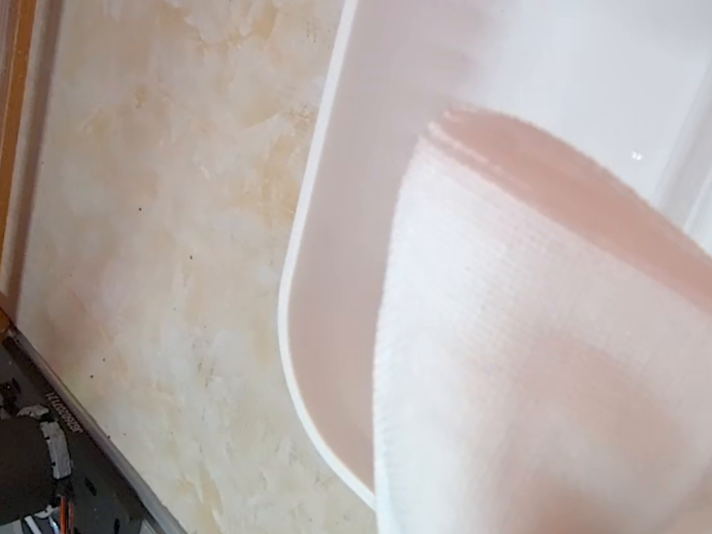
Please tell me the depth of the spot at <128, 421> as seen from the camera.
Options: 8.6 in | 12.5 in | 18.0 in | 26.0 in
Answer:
18.0 in
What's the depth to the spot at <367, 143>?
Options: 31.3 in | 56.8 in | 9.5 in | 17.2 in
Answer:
9.5 in
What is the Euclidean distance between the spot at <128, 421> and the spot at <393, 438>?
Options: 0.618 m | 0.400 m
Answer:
0.400 m
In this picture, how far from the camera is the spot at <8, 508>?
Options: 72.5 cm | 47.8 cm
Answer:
47.8 cm
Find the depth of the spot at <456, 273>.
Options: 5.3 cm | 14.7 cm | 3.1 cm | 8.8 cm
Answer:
8.8 cm
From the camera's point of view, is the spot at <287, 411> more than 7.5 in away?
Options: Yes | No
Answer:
Yes
